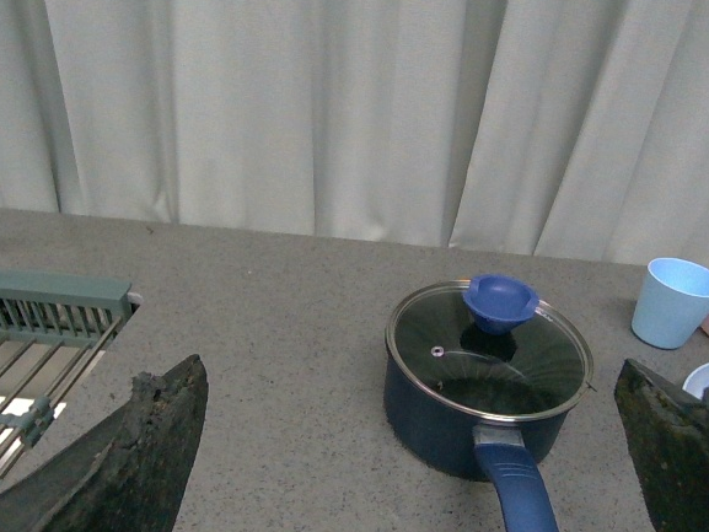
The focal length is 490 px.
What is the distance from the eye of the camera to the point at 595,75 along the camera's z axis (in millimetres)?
580

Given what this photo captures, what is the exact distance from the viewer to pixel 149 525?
78 mm

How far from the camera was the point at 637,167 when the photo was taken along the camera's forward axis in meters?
0.639

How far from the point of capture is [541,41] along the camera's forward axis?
55.1 cm

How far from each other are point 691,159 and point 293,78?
50.9cm

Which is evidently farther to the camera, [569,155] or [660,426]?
[569,155]

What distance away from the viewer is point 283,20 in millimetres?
571

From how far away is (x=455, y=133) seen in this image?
2.067 feet

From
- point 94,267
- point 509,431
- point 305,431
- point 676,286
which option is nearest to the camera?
point 509,431

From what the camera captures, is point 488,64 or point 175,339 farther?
point 488,64

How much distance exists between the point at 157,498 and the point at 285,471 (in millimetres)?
330

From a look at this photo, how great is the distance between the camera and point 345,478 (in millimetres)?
382

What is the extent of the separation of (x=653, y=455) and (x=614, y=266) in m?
0.694

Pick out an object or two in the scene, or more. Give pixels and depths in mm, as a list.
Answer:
- pot (442,412): 351 mm
- rack (42,307): 602 mm
- knob (500,302): 387 mm

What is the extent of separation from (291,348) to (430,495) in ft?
0.684

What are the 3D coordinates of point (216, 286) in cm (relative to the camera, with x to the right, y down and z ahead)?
(-16.8, 2.6, 60.3)

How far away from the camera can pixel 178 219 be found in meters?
0.740

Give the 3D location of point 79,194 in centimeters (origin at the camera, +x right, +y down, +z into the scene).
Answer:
(-41.3, -10.7, 74.3)
